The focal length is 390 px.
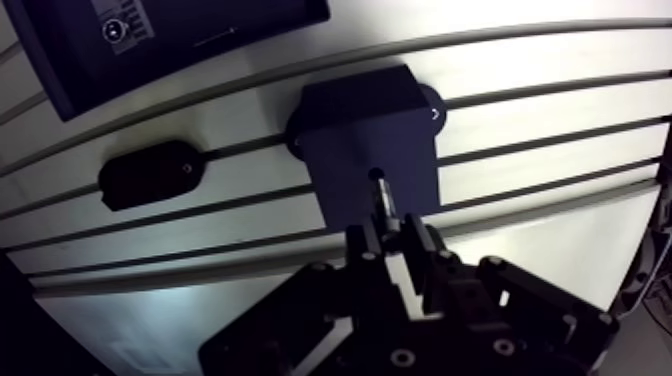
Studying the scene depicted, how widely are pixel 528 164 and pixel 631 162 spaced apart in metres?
0.14

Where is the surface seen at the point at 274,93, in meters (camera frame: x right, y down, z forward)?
(-0.033, -0.070, 0.264)

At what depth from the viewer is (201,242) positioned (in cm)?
35.4

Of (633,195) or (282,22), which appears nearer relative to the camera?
(282,22)

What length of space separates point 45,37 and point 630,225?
58.0 cm

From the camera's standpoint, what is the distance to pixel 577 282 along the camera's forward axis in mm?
384

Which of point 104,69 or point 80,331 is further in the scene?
point 80,331

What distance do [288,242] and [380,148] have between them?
6.78 inches

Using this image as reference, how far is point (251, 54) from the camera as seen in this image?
0.24 metres

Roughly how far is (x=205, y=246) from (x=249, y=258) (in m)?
0.04

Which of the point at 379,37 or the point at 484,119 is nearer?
the point at 379,37

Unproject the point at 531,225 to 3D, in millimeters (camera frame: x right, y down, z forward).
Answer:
(202, 32, 329)

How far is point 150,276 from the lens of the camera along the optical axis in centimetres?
38.7

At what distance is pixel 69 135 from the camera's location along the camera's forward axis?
0.28 meters

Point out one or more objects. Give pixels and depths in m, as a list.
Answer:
- label (125,20): 0.218 m

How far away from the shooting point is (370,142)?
20.8cm

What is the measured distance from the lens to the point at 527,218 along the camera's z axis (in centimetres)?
32.8

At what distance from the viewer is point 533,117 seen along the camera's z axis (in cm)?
27.2
